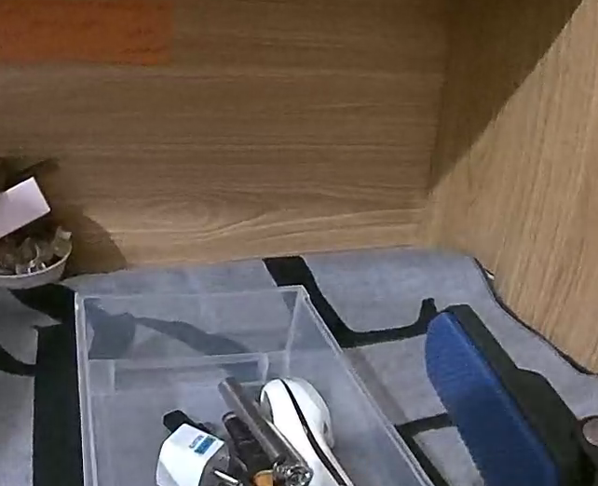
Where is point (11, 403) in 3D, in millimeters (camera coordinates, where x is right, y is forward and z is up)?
(-192, 350, -118)

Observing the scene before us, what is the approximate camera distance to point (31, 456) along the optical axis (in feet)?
1.028

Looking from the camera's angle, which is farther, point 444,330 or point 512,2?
point 512,2

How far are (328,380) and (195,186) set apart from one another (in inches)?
11.15

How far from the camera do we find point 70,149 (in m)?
0.506

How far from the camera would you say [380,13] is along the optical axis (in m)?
0.571

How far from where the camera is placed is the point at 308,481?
0.312m

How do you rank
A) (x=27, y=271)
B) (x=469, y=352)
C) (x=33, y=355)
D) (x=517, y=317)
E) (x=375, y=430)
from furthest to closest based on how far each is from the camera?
1. (x=517, y=317)
2. (x=27, y=271)
3. (x=33, y=355)
4. (x=375, y=430)
5. (x=469, y=352)

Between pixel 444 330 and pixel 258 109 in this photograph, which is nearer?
pixel 444 330

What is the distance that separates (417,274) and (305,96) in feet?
0.719

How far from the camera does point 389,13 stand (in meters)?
0.575

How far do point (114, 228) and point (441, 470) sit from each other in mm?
385

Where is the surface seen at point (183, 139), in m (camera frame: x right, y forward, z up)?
(-0.114, 0.547, 0.102)

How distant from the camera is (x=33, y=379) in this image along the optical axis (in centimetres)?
37.6

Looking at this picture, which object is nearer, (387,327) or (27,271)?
(27,271)

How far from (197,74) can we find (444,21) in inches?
11.57

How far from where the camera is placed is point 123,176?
21.20 inches

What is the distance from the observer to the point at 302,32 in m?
0.548

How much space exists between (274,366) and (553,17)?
392 millimetres

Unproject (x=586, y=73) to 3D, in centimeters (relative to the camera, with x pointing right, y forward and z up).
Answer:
(25.8, 44.1, 13.6)

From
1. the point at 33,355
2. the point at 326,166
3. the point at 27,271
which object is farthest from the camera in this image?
the point at 326,166

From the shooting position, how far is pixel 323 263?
1.960 ft

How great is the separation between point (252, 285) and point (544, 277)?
283mm
